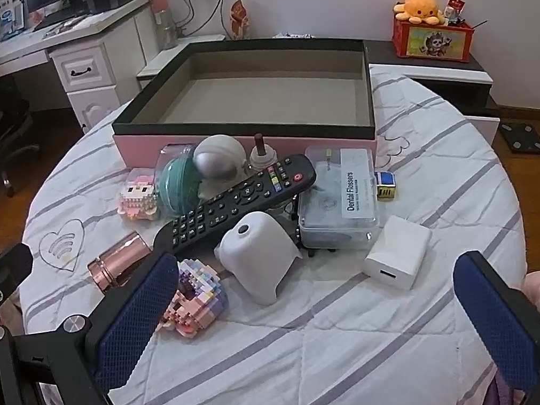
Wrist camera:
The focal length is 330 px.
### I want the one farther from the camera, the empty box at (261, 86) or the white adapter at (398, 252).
the empty box

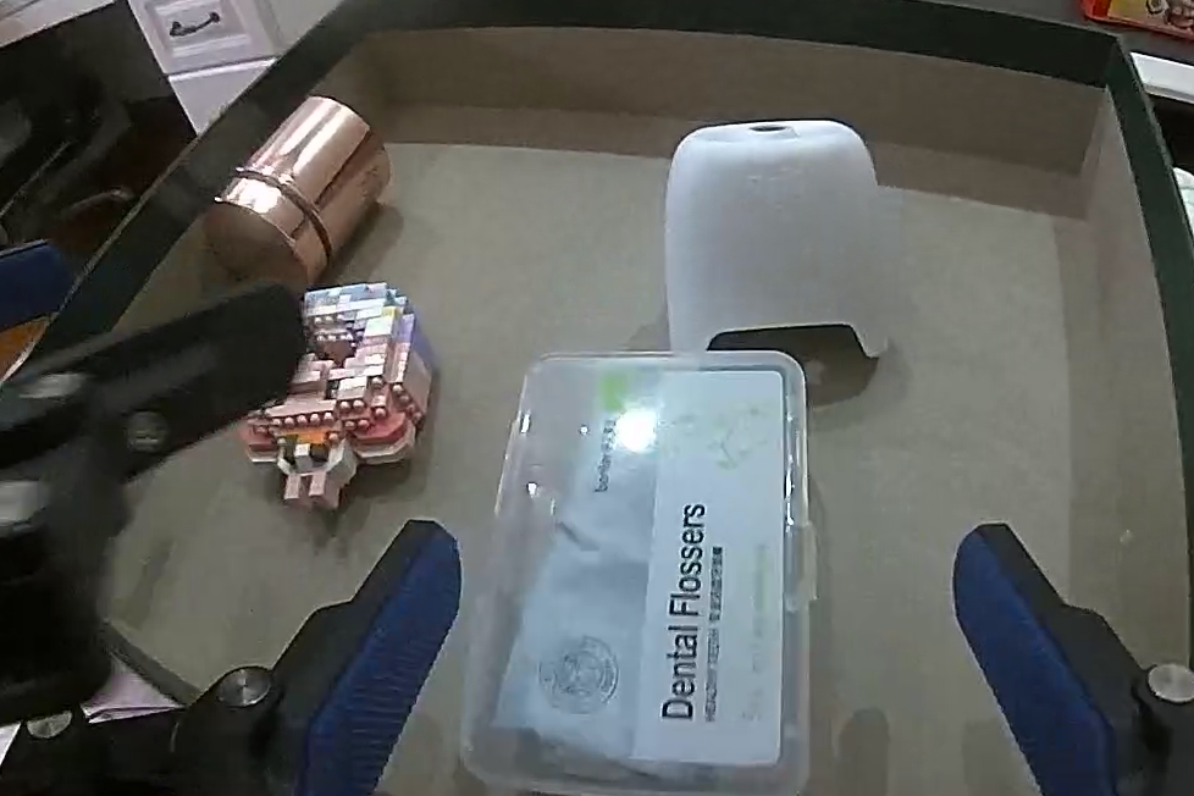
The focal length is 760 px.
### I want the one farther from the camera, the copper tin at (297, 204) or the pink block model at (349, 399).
the copper tin

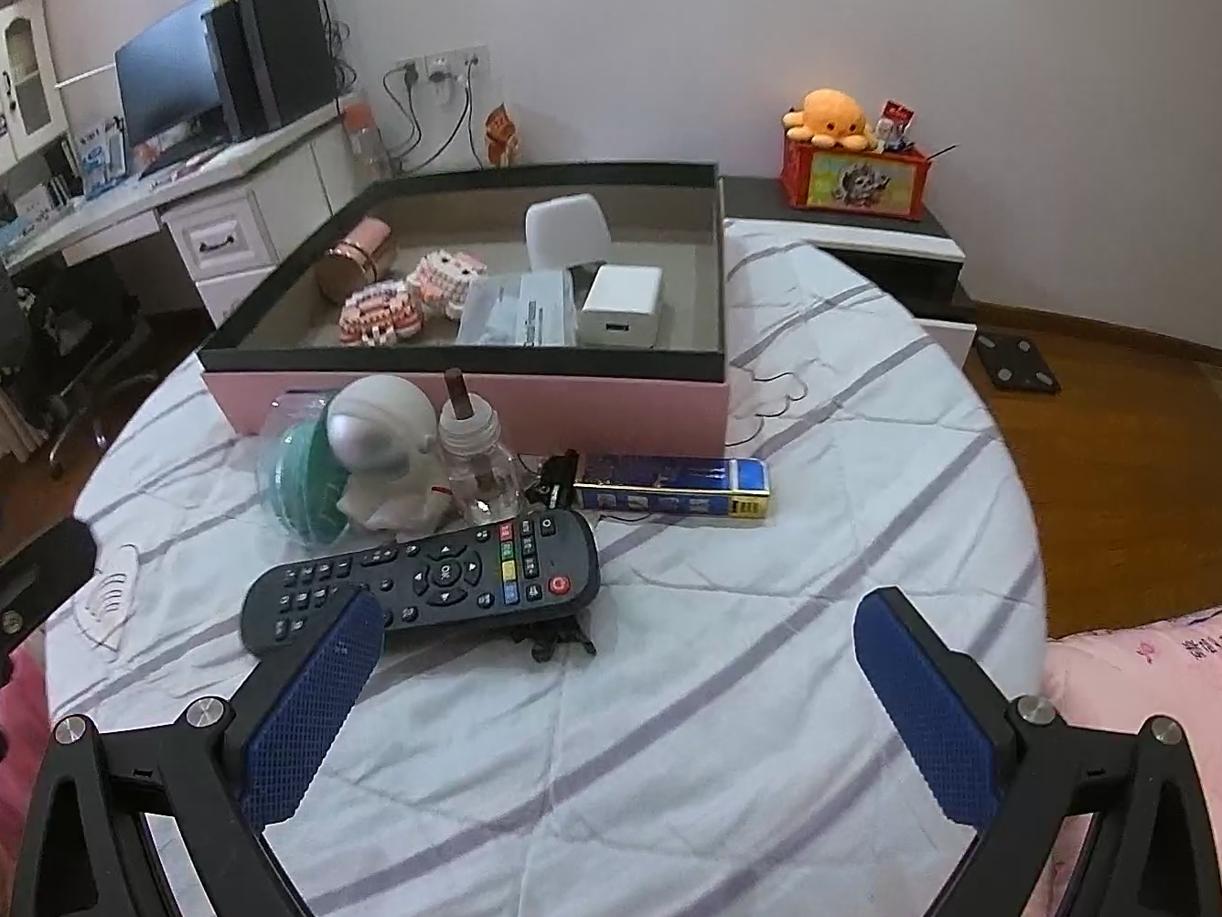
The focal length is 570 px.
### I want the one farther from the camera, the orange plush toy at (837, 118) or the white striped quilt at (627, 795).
the orange plush toy

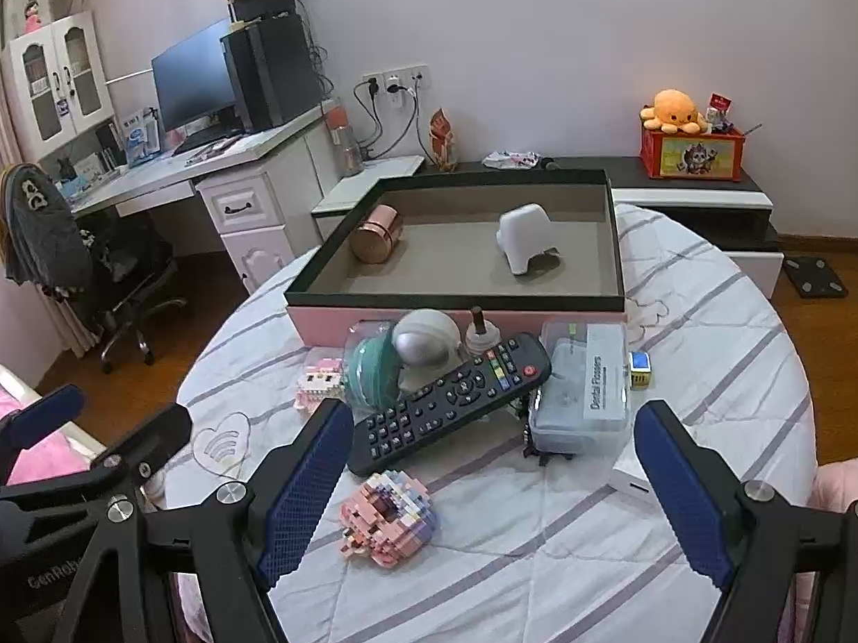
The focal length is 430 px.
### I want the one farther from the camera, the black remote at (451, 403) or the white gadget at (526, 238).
the white gadget

